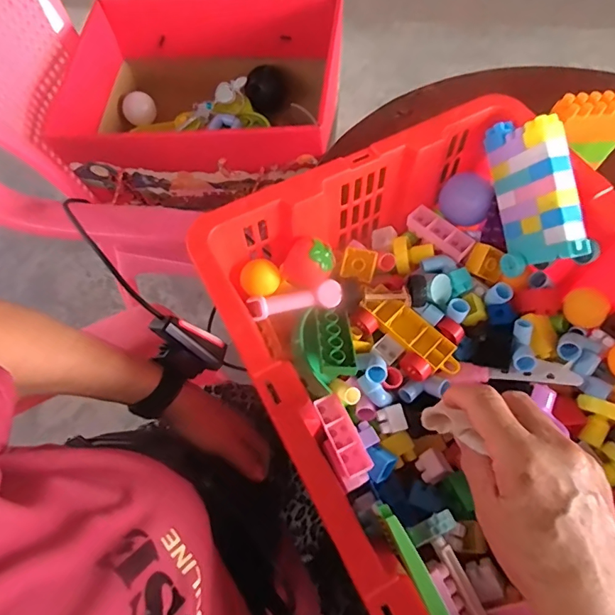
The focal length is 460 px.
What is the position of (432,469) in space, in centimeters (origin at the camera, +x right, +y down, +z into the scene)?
(11.3, 14.5, 41.8)

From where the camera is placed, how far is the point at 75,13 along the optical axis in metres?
0.694

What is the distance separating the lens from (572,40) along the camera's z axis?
150.1 cm

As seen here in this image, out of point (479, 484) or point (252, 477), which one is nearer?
point (479, 484)

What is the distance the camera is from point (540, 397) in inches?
15.66

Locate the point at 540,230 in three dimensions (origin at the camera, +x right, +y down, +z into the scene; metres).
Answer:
(0.211, -0.070, 0.419)

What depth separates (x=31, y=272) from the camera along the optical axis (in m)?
1.129

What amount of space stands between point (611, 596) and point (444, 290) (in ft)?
0.899

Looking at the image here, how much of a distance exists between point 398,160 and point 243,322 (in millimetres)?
219

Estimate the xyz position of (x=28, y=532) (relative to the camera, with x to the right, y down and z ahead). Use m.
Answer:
(-0.126, 0.102, 0.209)

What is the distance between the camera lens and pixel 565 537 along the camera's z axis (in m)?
0.225

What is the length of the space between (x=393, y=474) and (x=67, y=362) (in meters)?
0.300

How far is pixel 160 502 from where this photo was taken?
0.906ft

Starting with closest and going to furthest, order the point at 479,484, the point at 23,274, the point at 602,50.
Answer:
the point at 479,484 < the point at 23,274 < the point at 602,50

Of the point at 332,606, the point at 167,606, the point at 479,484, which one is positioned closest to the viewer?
the point at 167,606

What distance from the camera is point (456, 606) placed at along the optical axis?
1.129 feet

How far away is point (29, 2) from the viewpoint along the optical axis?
2.096 ft

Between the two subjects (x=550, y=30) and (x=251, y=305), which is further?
(x=550, y=30)

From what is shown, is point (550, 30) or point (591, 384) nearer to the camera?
point (591, 384)

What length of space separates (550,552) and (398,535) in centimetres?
13.6

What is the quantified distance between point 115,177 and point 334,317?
443mm

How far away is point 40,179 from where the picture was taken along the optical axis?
60.5 centimetres

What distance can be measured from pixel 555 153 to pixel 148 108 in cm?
67.3
